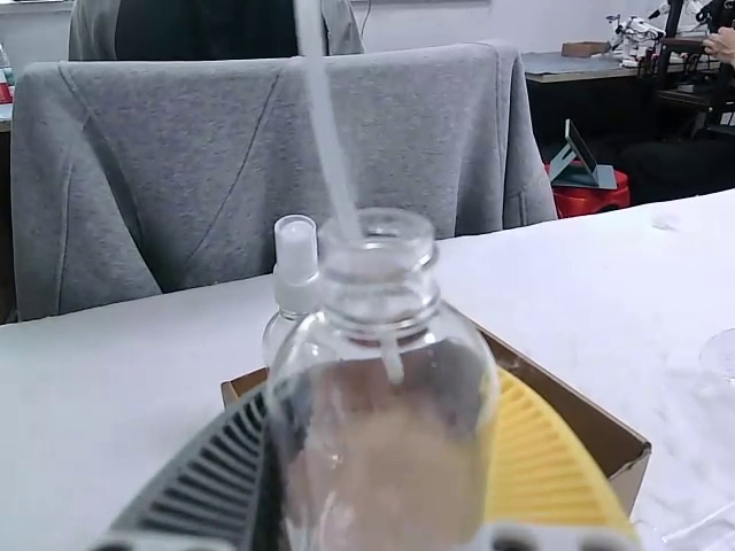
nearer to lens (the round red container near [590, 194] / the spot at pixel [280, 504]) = the spot at pixel [280, 504]
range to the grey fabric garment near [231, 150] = 425 mm
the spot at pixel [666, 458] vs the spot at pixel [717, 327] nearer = the spot at pixel [666, 458]
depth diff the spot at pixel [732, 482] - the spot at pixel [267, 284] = -210 mm
